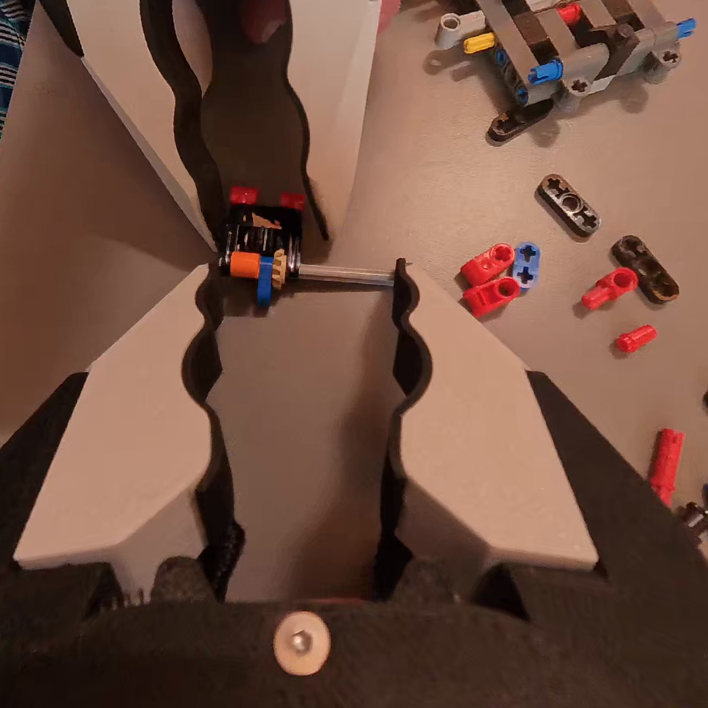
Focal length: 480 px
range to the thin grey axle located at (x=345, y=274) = 150 mm
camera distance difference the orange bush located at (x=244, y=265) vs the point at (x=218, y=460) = 66 mm
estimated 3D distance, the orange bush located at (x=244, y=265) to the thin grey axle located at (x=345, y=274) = 32 mm
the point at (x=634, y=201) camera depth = 162 mm
